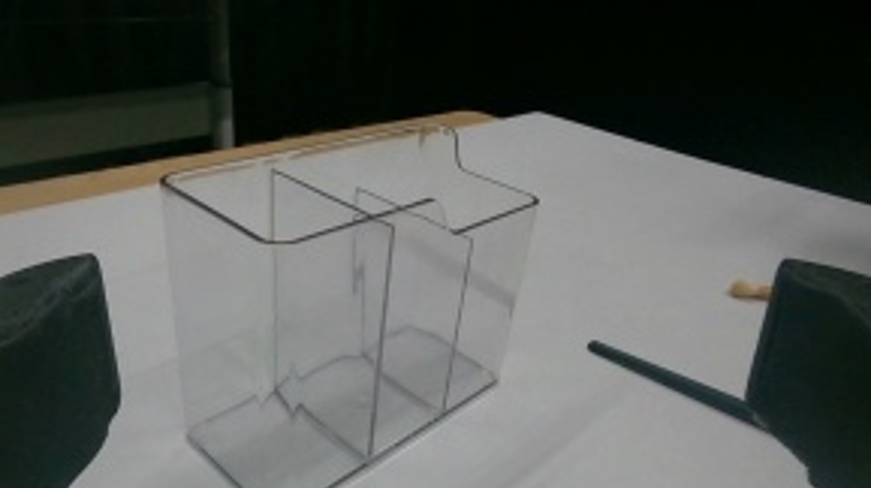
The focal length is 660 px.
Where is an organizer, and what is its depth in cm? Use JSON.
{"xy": [348, 242], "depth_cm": 17.8}
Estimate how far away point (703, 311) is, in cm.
36.9
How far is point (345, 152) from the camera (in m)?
0.248
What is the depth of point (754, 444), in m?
0.270
